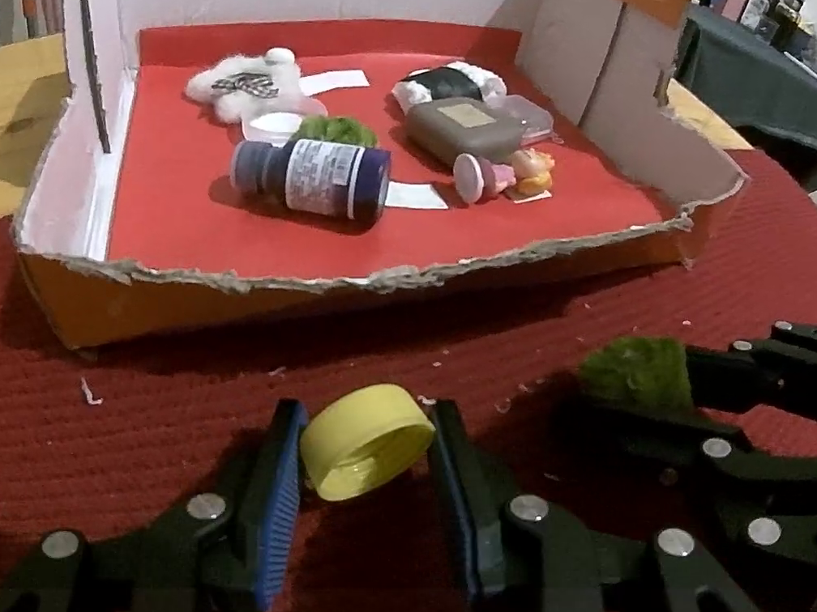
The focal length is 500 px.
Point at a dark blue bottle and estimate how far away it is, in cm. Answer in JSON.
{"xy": [313, 184], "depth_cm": 16.9}
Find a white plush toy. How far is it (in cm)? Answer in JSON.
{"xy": [245, 91], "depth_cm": 22.6}
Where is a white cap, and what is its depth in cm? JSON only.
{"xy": [275, 125], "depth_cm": 21.6}
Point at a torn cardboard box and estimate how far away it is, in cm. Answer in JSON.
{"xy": [236, 294], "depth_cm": 11.3}
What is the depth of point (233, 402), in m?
0.14
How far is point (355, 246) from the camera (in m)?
0.18
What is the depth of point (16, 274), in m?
0.15
